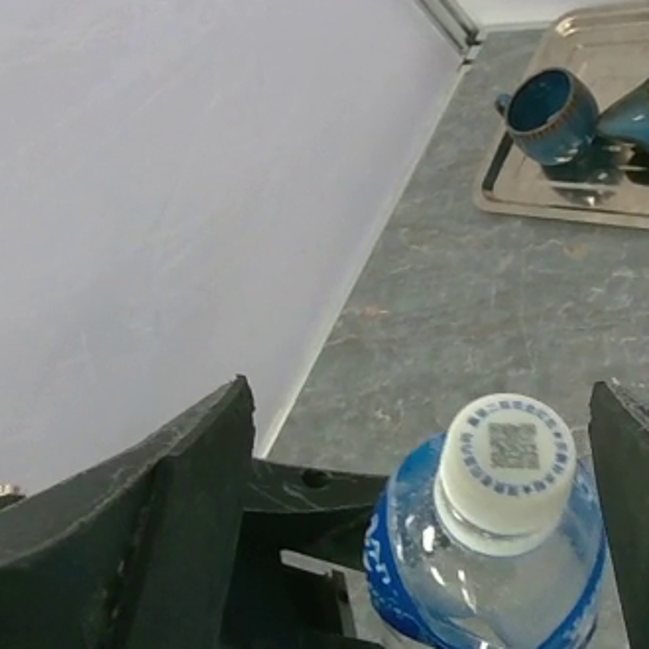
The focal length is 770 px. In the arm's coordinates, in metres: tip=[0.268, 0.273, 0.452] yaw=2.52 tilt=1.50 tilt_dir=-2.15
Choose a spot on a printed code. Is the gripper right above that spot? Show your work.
Printed code: at (516, 453)
Going straight down, the gripper lands at: (511, 458)
Offset right in the image ≈ 0.000 m
Offset up in the image ≈ 0.001 m
Image right, in the arm's axes = (cos(yaw), sin(yaw)) = (cos(2.52), sin(2.52)) = (-0.813, 0.582)
Image up, in the arm's axes = (-sin(yaw), cos(yaw)) = (-0.582, -0.813)
Move = offset right × image right + offset up × image up = 0.000 × (-0.813, 0.582) + 0.001 × (-0.582, -0.813) = (-0.001, -0.001) m
Goal = tip + move = (0.268, 0.273) + (-0.001, -0.001) = (0.267, 0.272) m
Distance to move = √((-0.001)² + (-0.001)²) = 0.001 m
Lined up (within 0.02 m)? 0.001 < 0.02, so yes
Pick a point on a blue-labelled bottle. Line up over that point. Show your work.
Blue-labelled bottle: at (484, 541)
Going straight down, the gripper lands at: (511, 458)
Offset right in the image ≈ -0.017 m
Offset up in the image ≈ -0.012 m
Image right, in the arm's axes = (cos(yaw), sin(yaw)) = (cos(2.52), sin(2.52)) = (-0.813, 0.582)
Image up, in the arm's axes = (-sin(yaw), cos(yaw)) = (-0.582, -0.813)
Move = offset right × image right + offset up × image up = -0.017 × (-0.813, 0.582) + (-0.012) × (-0.582, -0.813) = (0.021, 0.000) m
Goal = tip + move = (0.268, 0.273) + (0.021, 0.000) = (0.289, 0.273) m
Distance to move = √(0.021² + 0.000²) = 0.021 m
Lined up before moving (within 0.02 m)? 0.021 ≥ 0.02, so no
